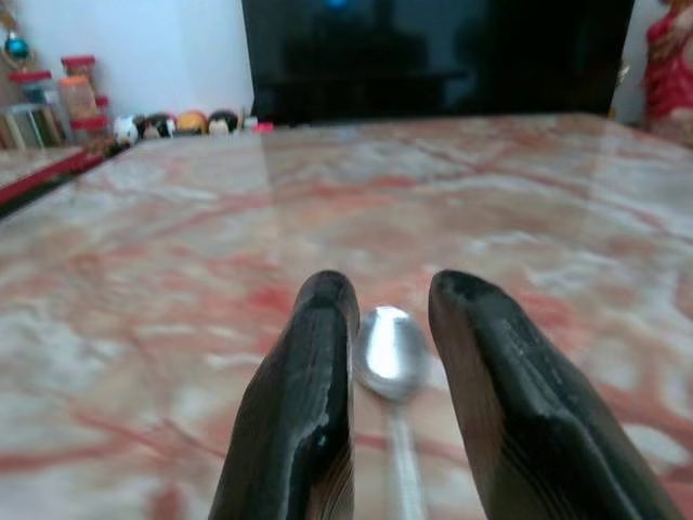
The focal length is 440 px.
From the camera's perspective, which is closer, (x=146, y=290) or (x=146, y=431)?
(x=146, y=431)

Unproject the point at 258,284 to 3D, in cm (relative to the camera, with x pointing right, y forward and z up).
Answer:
(-6.7, 33.9, -2.1)

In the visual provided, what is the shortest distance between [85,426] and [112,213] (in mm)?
344

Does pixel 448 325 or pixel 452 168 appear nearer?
pixel 448 325

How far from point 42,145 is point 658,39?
5.664 ft

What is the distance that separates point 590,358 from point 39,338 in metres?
0.351

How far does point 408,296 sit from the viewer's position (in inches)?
12.22

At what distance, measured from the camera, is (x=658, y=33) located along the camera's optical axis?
1.168 metres

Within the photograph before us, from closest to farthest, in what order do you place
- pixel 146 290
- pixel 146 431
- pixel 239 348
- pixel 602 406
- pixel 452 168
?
pixel 602 406
pixel 146 431
pixel 239 348
pixel 146 290
pixel 452 168

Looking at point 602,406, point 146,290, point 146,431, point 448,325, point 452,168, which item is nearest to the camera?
point 602,406

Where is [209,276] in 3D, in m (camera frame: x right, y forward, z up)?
(-0.110, 0.356, -0.016)

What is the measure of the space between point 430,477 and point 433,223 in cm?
26.7

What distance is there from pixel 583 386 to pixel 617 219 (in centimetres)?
40.7

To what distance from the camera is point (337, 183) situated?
0.541m

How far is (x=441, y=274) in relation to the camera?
0.336 ft

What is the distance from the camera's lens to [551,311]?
0.931 feet

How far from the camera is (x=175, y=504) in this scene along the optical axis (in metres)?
0.185

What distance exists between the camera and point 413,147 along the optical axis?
26.77 inches

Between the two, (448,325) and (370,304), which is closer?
(448,325)

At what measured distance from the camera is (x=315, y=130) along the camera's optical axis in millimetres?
859

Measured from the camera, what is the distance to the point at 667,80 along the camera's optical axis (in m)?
1.171

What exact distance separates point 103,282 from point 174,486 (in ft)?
0.742

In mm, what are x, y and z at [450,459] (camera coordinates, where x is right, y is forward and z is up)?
(47, 193, -90)
